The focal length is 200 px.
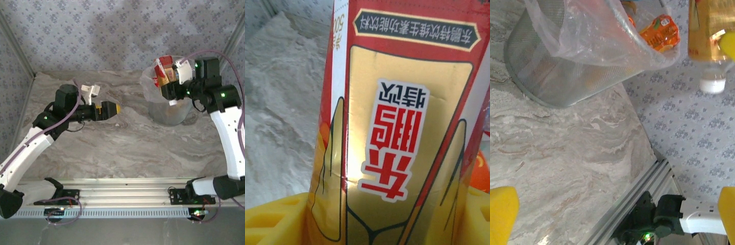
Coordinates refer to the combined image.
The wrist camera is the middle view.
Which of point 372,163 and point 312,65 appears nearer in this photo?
point 372,163

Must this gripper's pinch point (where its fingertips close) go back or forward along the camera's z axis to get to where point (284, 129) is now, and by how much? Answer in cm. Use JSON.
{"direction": "forward", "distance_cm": 45.1}

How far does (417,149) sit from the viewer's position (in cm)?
5.6

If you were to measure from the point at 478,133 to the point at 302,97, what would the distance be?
1.900 ft

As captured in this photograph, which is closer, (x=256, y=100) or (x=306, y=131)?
(x=306, y=131)

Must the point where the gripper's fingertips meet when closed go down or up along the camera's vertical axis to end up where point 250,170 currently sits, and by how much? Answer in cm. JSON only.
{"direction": "down", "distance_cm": 8.3}

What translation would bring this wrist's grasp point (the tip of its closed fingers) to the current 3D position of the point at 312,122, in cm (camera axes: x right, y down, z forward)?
(-15.4, -3.6, 45.1)

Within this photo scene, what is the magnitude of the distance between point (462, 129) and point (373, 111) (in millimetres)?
26

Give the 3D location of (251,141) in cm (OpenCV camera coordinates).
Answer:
(-31.0, 5.1, 53.9)

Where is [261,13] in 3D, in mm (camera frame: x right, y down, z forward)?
(-419, -434, 801)

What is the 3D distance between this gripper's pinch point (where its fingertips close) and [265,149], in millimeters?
508

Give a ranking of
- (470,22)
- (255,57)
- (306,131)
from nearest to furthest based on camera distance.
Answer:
(470,22), (306,131), (255,57)

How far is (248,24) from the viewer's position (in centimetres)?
77.4

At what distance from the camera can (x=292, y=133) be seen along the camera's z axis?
0.535 m

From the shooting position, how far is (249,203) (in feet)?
1.521

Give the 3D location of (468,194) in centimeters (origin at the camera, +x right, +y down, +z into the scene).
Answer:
(3.9, 2.8, 7.5)

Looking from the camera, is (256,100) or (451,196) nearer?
(451,196)

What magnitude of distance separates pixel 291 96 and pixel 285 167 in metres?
0.213

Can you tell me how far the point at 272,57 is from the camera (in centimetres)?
68.3

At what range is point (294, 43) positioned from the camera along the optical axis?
702 mm

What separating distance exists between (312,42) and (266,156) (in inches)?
16.19

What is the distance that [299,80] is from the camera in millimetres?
619

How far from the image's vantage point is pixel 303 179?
1.554 ft

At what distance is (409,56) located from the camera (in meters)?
0.055

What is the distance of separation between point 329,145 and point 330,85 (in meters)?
0.019

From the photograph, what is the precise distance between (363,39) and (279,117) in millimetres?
564

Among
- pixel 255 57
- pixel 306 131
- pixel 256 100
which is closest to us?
pixel 306 131
